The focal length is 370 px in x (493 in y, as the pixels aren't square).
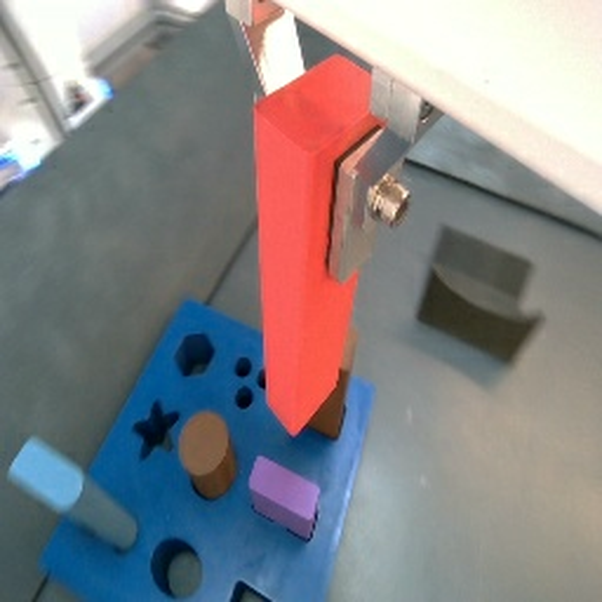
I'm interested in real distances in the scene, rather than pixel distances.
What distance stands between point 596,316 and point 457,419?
0.23 m

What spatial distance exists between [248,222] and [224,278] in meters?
0.08

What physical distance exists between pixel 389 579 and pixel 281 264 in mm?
292

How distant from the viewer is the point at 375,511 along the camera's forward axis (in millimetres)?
367

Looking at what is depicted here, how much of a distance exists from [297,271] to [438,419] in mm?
325

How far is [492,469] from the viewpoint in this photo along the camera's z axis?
1.260 ft

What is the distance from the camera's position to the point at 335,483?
0.33 meters

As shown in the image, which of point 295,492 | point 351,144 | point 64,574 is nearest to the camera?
point 351,144

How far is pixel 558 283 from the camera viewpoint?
49.5cm

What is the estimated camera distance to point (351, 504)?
37.0 cm

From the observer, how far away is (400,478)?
1.249ft

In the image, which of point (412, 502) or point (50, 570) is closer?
point (50, 570)

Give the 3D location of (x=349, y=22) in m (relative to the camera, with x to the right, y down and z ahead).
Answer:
(0.012, -0.045, 0.077)

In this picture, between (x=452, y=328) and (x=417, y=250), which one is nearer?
(x=452, y=328)

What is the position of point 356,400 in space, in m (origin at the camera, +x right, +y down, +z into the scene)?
(0.062, 0.073, 0.368)

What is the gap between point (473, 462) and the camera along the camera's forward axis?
388 mm

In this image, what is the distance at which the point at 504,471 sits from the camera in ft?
1.26

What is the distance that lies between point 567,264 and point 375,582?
0.42m

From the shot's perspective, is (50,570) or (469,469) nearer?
(50,570)

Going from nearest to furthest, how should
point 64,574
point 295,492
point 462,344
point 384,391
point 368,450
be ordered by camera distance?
point 295,492 < point 64,574 < point 368,450 < point 384,391 < point 462,344

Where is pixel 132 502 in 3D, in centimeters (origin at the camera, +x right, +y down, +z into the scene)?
(-14.3, 13.3, 32.5)

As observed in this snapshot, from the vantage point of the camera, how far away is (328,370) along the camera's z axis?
0.21 meters

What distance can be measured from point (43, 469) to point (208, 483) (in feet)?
0.38
